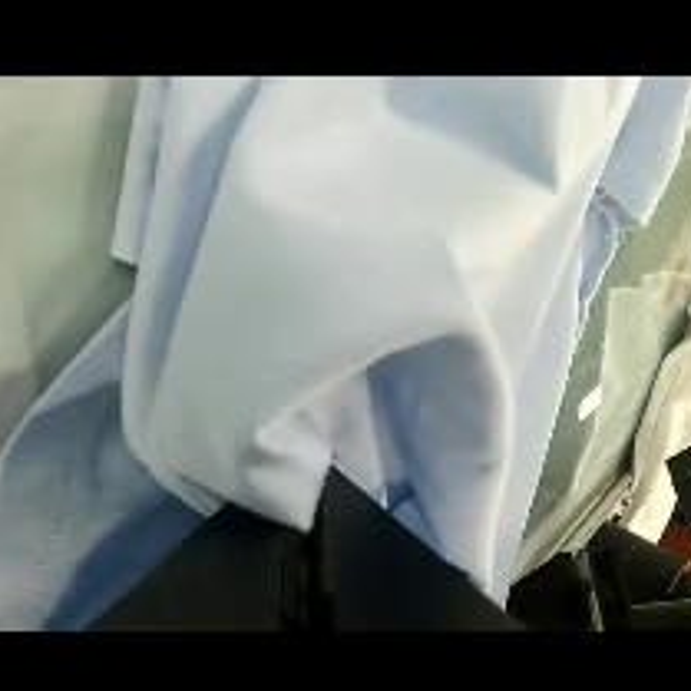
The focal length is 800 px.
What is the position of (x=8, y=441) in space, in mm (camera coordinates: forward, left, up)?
(176, 76, -22)

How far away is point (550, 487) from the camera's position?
22.19 inches

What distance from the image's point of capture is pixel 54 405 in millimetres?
181

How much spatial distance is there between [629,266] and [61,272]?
0.42m

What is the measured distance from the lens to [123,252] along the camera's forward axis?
0.18 m

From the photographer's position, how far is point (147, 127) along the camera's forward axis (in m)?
0.17

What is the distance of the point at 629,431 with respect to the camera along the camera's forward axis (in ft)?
2.29

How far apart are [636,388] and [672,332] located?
0.225 ft

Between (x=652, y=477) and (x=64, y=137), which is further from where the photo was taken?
(x=652, y=477)

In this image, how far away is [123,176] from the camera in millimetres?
176

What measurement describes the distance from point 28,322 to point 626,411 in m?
0.58

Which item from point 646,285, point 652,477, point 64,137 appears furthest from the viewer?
point 652,477

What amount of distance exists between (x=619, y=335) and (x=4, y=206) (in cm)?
48.0

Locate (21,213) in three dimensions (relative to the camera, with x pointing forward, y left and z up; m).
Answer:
(0.160, 0.066, 0.027)

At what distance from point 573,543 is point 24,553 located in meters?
0.55

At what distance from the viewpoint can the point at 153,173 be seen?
0.17 m

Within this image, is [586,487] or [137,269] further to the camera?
[586,487]

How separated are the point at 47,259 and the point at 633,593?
1.838ft

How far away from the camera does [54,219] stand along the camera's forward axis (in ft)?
0.55

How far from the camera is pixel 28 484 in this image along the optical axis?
18.3cm

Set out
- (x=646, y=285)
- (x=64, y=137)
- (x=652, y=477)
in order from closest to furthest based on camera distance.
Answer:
(x=64, y=137) → (x=646, y=285) → (x=652, y=477)

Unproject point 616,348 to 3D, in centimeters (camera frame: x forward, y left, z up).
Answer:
(56.9, -19.2, -0.2)

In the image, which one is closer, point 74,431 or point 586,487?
point 74,431
